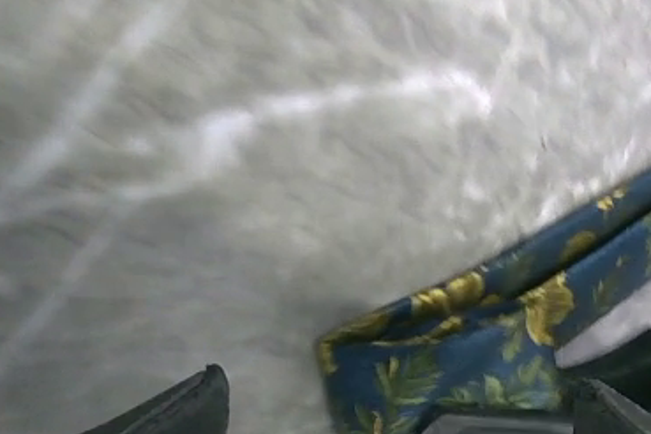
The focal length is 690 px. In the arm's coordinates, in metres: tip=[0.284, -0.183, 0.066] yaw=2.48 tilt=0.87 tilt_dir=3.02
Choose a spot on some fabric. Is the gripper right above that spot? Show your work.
Fabric: at (470, 343)
Spot straight below the gripper: (259, 307)
Offset right in the picture ≈ 0.043 m
Offset up in the picture ≈ -0.012 m
Picture right, in the arm's axes = (cos(yaw), sin(yaw)) = (cos(2.48), sin(2.48)) = (-0.789, 0.614)
Picture up, in the arm's axes = (-sin(yaw), cos(yaw)) = (-0.614, -0.789)
Move = offset right · picture right + offset up · picture up = 0.043 · (-0.789, 0.614) + (-0.012) · (-0.614, -0.789) = (-0.027, 0.036) m
Target = tip + move = (0.284, -0.183) + (-0.027, 0.036) = (0.257, -0.147) m
Distance to move = √((-0.027)² + 0.036²) = 0.045 m
Lined up (within 0.02 m)? 0.045 ≥ 0.02, so no
